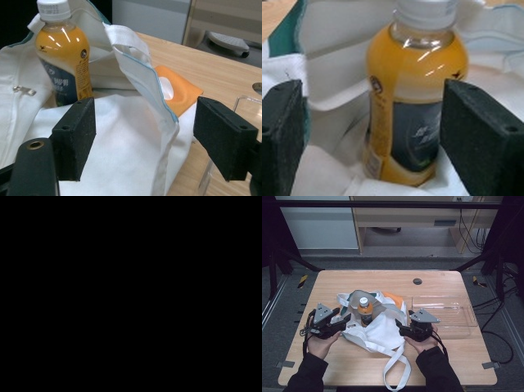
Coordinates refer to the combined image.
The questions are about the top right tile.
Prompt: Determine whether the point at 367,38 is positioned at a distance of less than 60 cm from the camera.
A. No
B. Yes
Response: B

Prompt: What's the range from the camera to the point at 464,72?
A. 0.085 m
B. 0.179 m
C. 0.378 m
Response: B

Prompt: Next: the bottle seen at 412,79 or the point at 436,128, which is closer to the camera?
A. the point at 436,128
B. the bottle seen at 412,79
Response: B

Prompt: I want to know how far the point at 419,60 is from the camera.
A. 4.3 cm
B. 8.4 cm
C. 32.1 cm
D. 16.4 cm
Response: D

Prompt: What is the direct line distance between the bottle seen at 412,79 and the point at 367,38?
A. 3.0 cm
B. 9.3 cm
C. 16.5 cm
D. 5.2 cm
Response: B

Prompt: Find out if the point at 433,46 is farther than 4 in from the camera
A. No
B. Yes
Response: B

